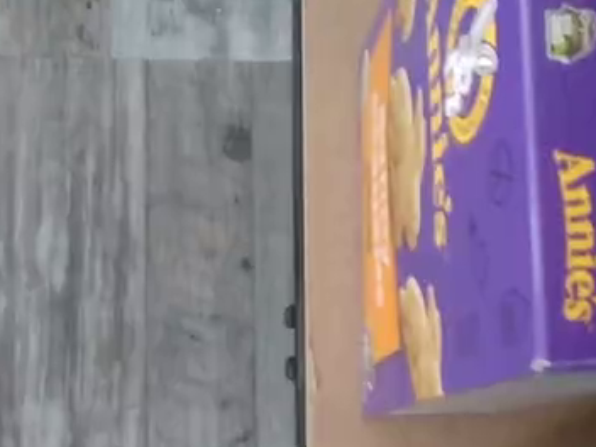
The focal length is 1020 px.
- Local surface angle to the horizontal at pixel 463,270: 87°
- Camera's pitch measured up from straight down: 13°
